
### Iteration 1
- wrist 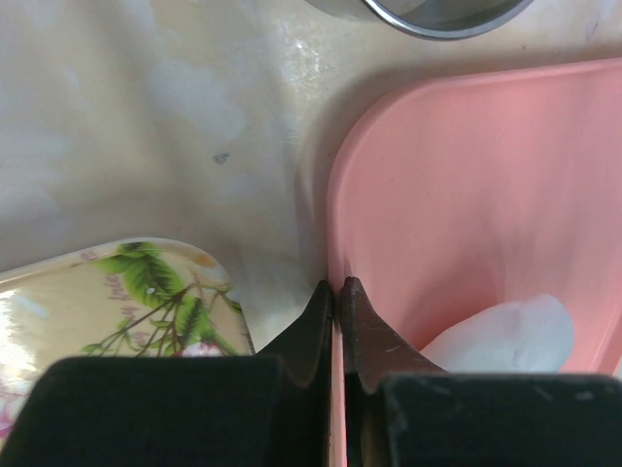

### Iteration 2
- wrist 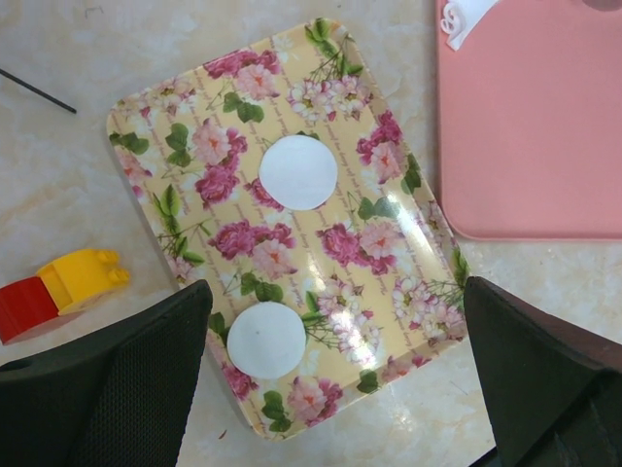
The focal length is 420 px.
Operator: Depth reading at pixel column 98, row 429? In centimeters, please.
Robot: 8.1 centimeters
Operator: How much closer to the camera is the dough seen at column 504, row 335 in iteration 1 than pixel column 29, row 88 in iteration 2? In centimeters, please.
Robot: 15.6 centimeters
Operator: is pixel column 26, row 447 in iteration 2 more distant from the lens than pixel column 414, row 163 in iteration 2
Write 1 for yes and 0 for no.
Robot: 0
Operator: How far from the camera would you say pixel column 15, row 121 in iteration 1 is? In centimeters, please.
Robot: 9.4 centimeters
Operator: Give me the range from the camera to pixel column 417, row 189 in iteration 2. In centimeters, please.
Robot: 35.4 centimeters
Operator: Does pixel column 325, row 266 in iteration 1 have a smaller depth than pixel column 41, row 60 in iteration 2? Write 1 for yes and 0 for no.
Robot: 1
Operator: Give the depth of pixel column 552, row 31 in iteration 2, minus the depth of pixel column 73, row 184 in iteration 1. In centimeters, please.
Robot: 27.3 centimeters
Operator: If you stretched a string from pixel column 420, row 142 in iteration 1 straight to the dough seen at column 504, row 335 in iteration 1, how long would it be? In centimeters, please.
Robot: 10.0 centimeters
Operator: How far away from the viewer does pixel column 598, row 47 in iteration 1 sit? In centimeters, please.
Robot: 15.5 centimeters
